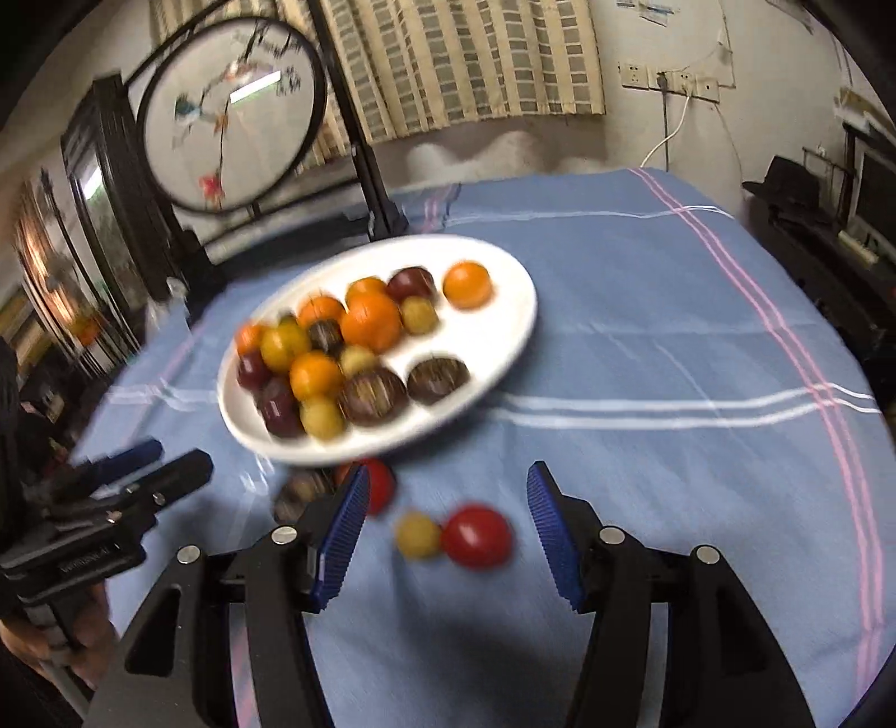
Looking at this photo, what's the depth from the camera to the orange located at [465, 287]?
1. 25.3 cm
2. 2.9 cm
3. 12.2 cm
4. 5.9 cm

1. 25.3 cm

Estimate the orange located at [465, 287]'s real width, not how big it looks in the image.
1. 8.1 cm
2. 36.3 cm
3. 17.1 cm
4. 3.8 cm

4. 3.8 cm

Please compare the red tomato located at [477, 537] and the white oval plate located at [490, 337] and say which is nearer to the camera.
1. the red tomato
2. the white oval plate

1. the red tomato

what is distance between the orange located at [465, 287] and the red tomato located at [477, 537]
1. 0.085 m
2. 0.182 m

2. 0.182 m

